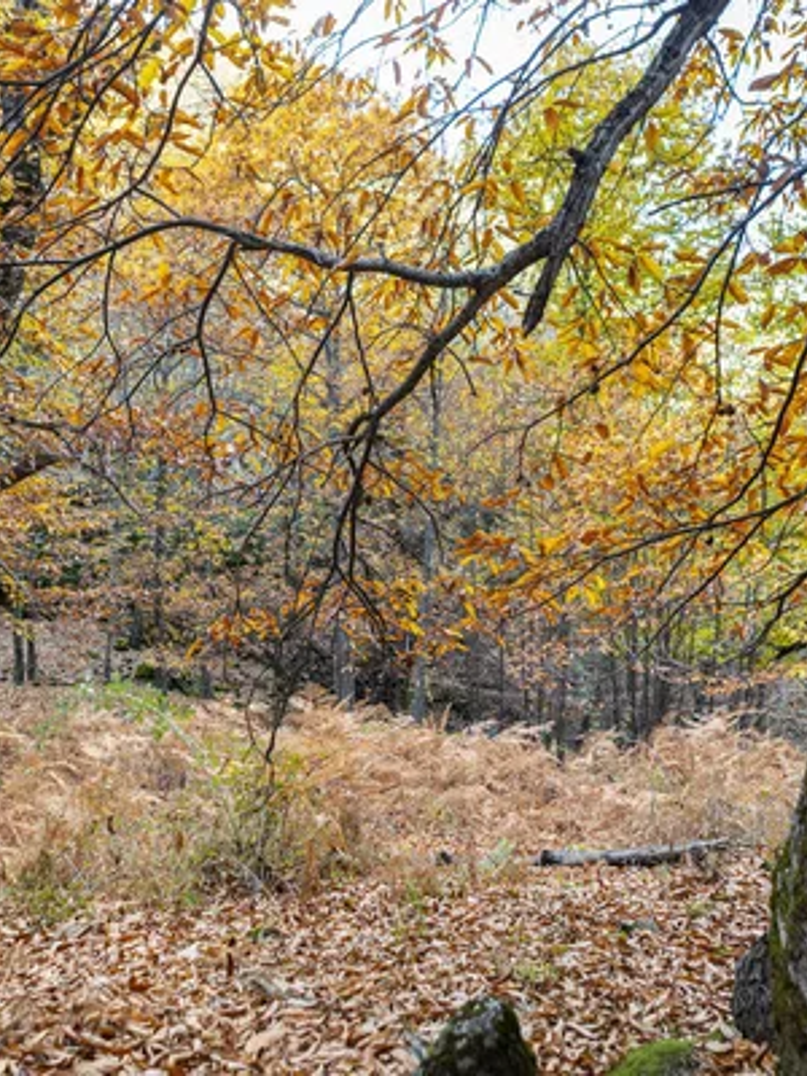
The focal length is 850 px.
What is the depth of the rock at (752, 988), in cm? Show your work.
Edges: (758, 937), (763, 1043)
Actual size ≈ 35.5 cm
Size in pixels = √((763 − 758)² + (1043 − 937)²) = 106 px
Depth = focal length × actual size ÷ size in pixels = 850 × 35.5 ÷ 106 = 284.7 cm
